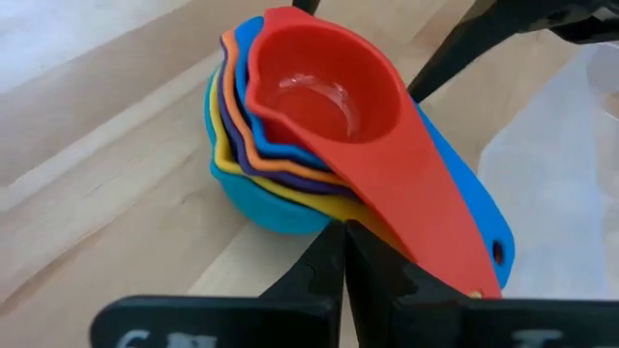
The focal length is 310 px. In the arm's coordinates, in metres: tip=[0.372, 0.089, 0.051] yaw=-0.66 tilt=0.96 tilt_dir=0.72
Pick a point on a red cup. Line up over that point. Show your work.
Red cup: pixel (329, 87)
Where the gripper would land: (305, 274)
Gap right in the image ≈ -0.004 m
Gap up in the image ≈ 0.070 m
Image right, in the arm's axes = (cos(yaw), sin(yaw)) = (cos(-0.66), sin(-0.66)) = (0.790, -0.613)
Image up, in the arm's axes = (-sin(yaw), cos(yaw)) = (0.613, 0.790)
Move = gap right × image right + gap up × image up = -0.004 × (0.790, -0.613) + 0.070 × (0.613, 0.790) = (0.040, 0.058) m
Goal = tip + move = (0.372, 0.089) + (0.040, 0.058) = (0.412, 0.147) m
Distance to move = √(0.040² + 0.058²) = 0.070 m
Lined up before moving (within 0.02 m)? 0.070 ≥ 0.02, so no
